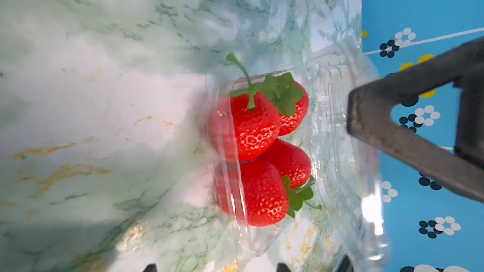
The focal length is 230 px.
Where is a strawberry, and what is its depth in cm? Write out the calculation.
Pixel: (264, 191)
Endpoints: (218, 200), (285, 188)
Size in pixels = √((285 - 218)² + (200 - 188)²) = 68 px
Real size ≈ 4.3 cm
Distance from the camera = focal length · real size / size in pixels = 230 · 4.3 / 68 = 14.5 cm
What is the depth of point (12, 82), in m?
0.077
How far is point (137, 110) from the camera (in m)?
0.110
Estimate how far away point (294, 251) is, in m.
0.243
